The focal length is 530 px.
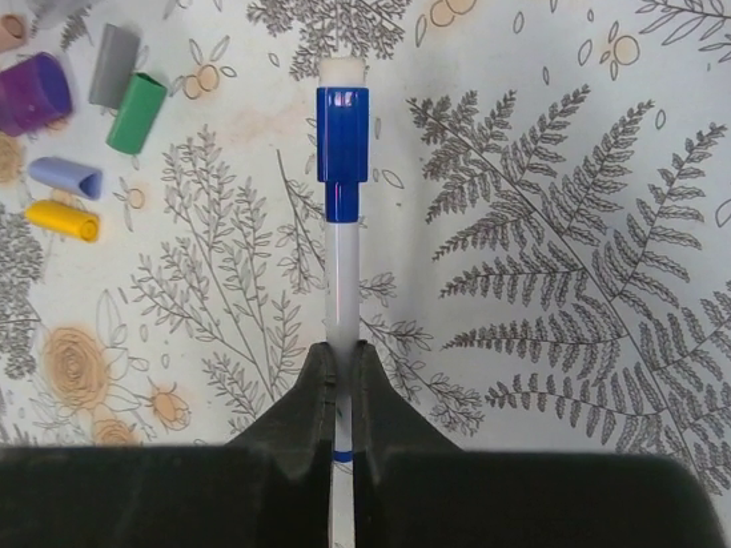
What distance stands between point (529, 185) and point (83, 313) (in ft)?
0.643

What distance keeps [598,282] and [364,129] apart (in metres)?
0.087

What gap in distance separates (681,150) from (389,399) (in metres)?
0.116

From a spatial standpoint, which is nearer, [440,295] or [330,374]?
[330,374]

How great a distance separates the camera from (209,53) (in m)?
0.197

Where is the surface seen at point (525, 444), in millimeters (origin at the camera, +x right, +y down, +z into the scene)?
(53, 57, 174)

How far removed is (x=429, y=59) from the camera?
0.171 metres

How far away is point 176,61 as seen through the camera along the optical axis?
0.662ft

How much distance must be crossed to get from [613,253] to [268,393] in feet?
0.436

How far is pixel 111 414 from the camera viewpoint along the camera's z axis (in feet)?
0.764

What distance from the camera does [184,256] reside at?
210 mm

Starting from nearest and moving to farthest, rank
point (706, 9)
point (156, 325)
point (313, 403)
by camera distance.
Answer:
1. point (313, 403)
2. point (706, 9)
3. point (156, 325)

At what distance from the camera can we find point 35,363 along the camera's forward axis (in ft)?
0.805

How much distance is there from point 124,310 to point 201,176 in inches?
2.78

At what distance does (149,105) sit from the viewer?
0.203 metres

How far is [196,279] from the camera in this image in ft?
0.688

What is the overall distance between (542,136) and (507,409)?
0.290ft

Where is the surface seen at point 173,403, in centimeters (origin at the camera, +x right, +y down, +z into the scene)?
(-8.2, 5.6, 22.0)

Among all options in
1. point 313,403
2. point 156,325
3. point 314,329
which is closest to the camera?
point 313,403

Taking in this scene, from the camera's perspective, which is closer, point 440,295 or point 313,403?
point 313,403

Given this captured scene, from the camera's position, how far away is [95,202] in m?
0.222

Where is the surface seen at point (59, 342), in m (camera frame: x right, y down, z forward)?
(-0.143, 0.032, 0.239)

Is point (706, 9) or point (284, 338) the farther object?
point (284, 338)
